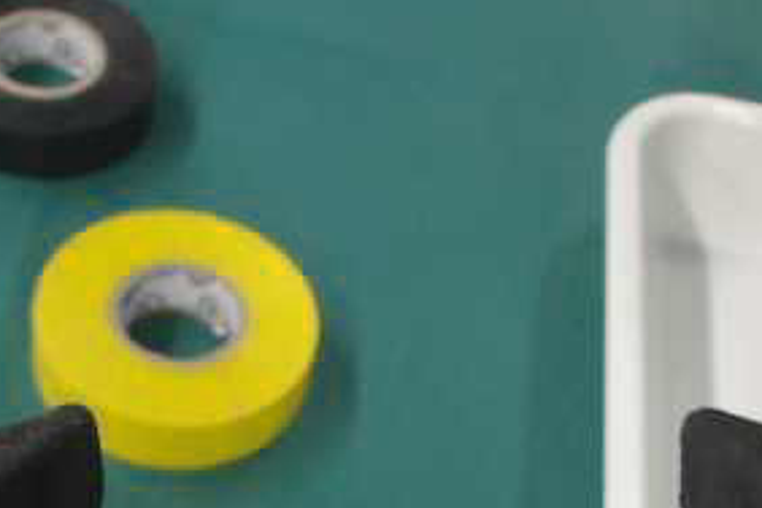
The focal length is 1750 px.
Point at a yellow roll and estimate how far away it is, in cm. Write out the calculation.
Pixel: (171, 414)
Edges: (33, 340), (317, 340)
Apparent span = 317 - 33 = 284 px
Actual span: about 7.3 cm
Depth = focal length * actual span / apparent span = 1750 * 7.3 / 284 = 45.0 cm
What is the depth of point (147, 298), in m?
0.47
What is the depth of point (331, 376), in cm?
47.9
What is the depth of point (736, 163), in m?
0.52
